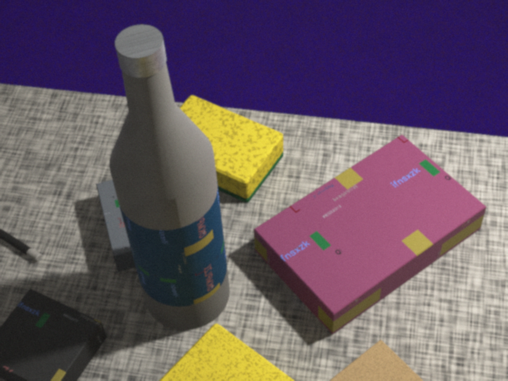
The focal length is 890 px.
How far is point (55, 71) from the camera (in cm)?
230.2
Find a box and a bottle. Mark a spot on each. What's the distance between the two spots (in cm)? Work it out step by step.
Box: pixel (367, 232), depth ≈ 78.2 cm
Bottle: pixel (167, 192), depth ≈ 62.1 cm
Offset in the image plane ≈ 16.4 cm
Depth offset = 78.2 - 62.1 = 16.1 cm
Straight-line distance = √(offset in the image plane² + depth offset²) = √(16.4² + 16.1²) = 23.0 cm
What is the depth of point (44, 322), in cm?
74.8
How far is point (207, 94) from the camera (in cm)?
223.0
